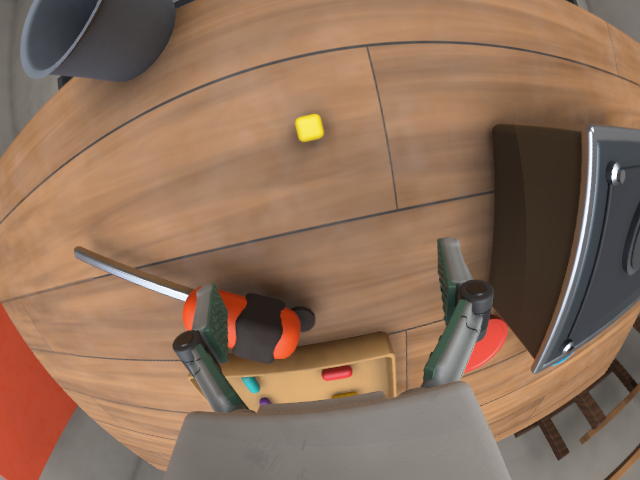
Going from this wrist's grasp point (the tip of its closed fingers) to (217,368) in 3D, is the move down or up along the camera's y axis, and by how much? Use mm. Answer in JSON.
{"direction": "down", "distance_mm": 28}

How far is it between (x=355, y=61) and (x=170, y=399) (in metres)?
0.480

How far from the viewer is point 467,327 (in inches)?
3.39

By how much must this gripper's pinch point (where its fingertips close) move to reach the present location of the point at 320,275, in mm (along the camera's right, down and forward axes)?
(-3, 6, 66)

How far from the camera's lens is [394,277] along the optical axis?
0.741ft

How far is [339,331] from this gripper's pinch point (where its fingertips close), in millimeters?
115

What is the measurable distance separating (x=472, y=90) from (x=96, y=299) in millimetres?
446

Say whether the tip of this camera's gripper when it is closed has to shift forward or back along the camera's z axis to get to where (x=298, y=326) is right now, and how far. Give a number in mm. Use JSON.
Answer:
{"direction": "forward", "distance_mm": 36}

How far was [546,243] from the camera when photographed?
13.4 centimetres

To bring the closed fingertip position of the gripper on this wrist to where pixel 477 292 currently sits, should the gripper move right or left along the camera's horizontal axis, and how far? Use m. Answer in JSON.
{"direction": "right", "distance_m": 0.060}

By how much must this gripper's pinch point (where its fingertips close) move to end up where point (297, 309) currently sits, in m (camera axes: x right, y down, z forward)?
(-0.023, 0.034, 0.058)

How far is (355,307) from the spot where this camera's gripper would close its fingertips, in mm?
94

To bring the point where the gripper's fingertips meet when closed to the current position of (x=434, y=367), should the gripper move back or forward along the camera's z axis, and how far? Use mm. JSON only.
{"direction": "back", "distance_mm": 87}

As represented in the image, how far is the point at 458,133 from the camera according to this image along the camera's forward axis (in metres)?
0.177

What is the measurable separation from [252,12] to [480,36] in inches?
7.17

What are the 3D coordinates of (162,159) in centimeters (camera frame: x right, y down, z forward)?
(-12.7, -6.5, 17.9)

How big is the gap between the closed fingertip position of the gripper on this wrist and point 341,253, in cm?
6.2

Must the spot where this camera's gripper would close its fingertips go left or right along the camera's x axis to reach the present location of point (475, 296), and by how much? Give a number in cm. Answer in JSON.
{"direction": "right", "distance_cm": 5.9}

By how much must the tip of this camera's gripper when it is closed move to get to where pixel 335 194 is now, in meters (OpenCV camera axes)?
(0.008, -0.058, 0.039)

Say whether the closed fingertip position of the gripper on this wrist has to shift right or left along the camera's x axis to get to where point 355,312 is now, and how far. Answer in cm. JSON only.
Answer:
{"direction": "right", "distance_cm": 3.0}
